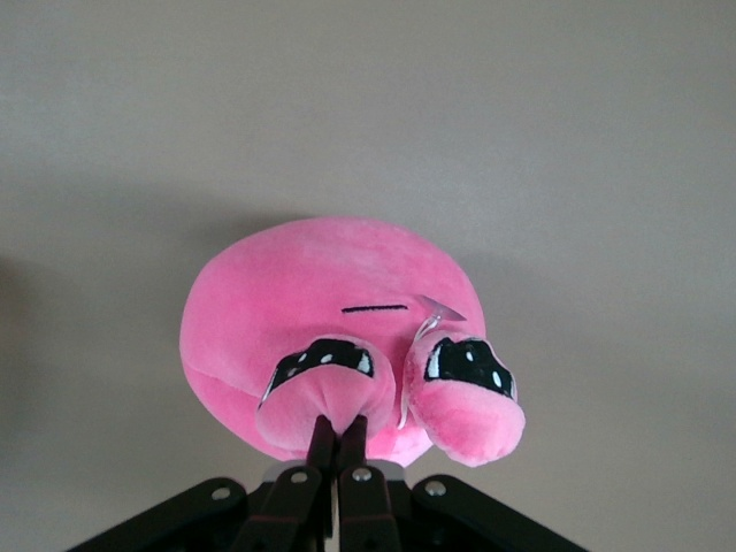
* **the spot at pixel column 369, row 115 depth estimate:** 39.2 centimeters
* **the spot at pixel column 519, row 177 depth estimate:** 40.1 centimeters
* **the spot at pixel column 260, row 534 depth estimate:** 8.8 centimeters
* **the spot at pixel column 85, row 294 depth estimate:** 41.3 centimeters
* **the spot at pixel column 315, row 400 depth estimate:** 16.1 centimeters
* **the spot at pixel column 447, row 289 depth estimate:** 24.0 centimeters
